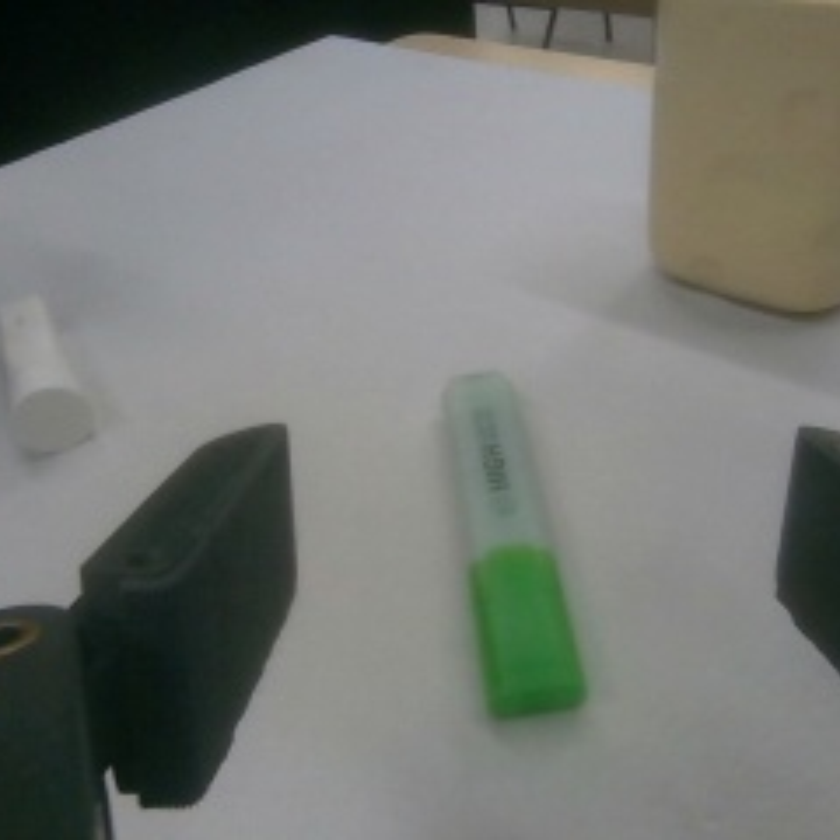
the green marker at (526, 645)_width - 2.1 centimeters
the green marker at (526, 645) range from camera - 18.3 centimeters
